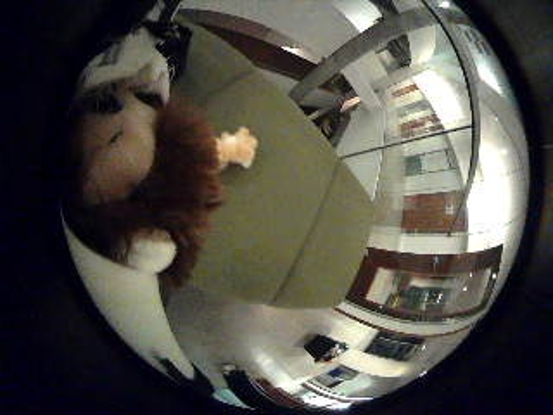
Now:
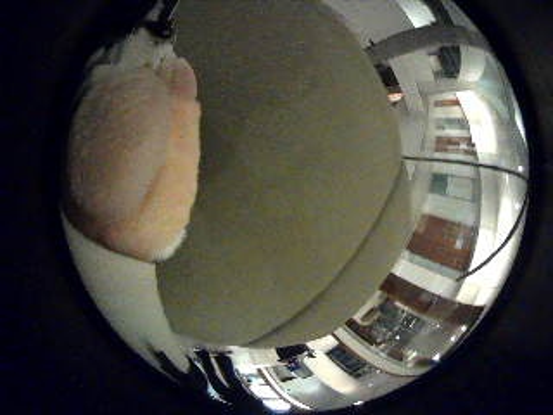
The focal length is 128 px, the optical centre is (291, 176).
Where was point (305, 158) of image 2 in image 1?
[281, 170]
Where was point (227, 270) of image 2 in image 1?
[263, 215]
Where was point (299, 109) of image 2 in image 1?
[276, 155]
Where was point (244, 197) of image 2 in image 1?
[266, 185]
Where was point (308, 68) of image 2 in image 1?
[275, 138]
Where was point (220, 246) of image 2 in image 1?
[260, 203]
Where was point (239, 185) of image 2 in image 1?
[264, 182]
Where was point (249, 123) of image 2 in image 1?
[263, 163]
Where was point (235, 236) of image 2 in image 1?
[265, 199]
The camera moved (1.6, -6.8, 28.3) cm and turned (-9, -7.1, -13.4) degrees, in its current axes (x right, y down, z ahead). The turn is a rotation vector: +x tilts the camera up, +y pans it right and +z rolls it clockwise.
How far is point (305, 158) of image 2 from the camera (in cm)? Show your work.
In image 1: (281, 170)
Lens distortion: small
Without the rotation = (281, 170) rotated by (9, 7.1, 13.4) degrees = (301, 149)
Shift in y = 149 - 158 = -9 px, too small to triangulate
Estimated depth ≈ 14.1 cm
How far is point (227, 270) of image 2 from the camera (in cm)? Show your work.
In image 1: (263, 215)
Lens distortion: too large to triangulate
Estimated depth ≈ 11.4 cm
